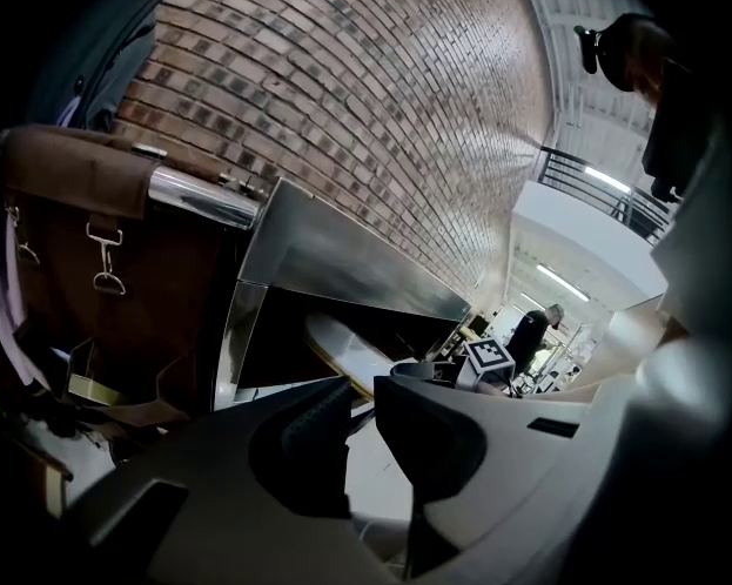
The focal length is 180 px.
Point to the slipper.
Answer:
(342, 347)

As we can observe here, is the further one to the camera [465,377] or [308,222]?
[465,377]

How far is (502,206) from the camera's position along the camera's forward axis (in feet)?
5.371

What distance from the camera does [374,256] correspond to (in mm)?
178

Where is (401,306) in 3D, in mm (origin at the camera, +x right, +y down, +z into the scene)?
(54, 21, 270)

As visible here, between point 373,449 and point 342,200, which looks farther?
point 373,449

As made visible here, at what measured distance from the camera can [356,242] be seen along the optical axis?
0.155m

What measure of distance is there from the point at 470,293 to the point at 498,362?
2.831 m

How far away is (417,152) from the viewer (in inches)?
27.17

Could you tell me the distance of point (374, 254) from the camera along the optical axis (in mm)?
177

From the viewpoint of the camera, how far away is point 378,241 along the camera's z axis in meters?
0.170

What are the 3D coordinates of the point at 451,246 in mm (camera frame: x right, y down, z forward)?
(724, -388, 1380)

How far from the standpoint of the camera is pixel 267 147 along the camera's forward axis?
15.51 inches

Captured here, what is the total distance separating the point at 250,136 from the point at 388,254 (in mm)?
564

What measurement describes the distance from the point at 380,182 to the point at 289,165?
38.5 cm

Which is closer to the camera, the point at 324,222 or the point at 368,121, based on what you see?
the point at 324,222

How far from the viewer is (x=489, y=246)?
200.9cm

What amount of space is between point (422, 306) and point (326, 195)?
1.759 ft
